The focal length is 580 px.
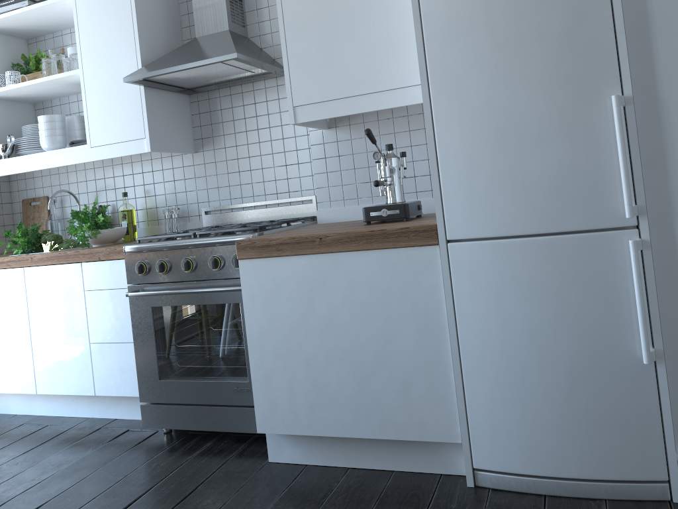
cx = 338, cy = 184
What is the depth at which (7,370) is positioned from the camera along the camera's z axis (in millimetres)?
3154

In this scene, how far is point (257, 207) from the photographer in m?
3.15

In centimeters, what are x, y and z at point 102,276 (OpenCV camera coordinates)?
(-118, 45, 290)

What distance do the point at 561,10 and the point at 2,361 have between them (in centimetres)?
322

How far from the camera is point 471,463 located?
1.93m

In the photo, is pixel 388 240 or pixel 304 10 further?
pixel 304 10

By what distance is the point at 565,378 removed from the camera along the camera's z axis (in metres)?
1.79

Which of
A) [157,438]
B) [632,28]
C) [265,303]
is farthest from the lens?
[157,438]

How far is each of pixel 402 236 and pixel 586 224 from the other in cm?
58

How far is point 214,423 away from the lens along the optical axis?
2506 mm

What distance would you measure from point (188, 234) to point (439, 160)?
1.24 m

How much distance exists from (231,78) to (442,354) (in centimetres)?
187

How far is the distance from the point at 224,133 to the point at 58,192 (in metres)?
1.06

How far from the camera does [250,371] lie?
7.31 feet

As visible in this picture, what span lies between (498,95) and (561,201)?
15.0 inches

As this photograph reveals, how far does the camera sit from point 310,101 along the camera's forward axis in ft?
8.04

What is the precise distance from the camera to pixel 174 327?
2.57 metres

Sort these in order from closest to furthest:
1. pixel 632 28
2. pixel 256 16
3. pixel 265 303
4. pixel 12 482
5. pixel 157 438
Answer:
pixel 632 28, pixel 265 303, pixel 12 482, pixel 157 438, pixel 256 16

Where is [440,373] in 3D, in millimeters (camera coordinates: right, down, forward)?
(342, 634, 1962)

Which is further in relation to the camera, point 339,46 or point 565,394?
point 339,46

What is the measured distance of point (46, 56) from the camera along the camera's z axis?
3667 mm

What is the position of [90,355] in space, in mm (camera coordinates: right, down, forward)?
(-1254, 860, 2941)

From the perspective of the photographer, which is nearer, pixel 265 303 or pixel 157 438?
pixel 265 303
